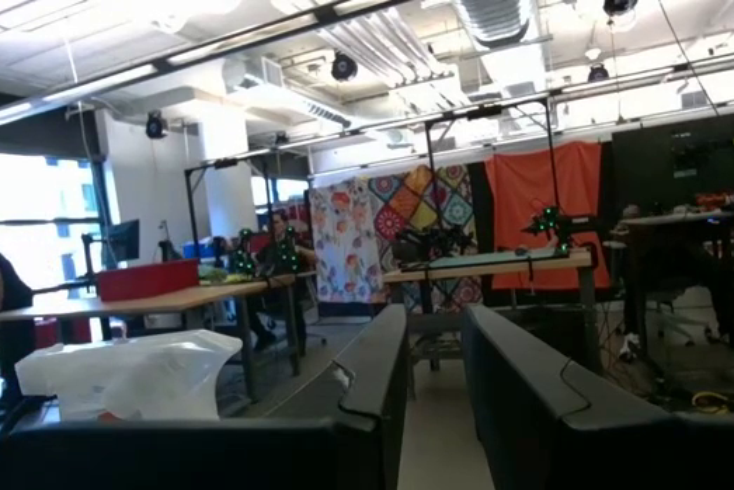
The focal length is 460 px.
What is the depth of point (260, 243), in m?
3.933
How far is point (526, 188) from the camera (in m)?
4.648
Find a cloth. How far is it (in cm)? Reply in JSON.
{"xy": [350, 275], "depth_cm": 527.4}
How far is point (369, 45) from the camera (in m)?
4.099
